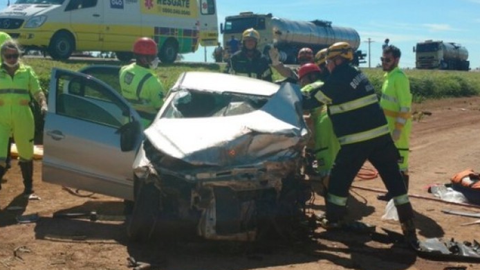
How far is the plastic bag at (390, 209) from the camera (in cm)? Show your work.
Edges: (391, 199), (391, 221)
Physical size ≈ 25.8 cm
Size in pixels = 221 - 199 = 22 px
Focal length ≈ 660 px
Distance from the camera = focal length · physical size / size in pixels = 660 · 25.8 / 22 = 774.0 cm
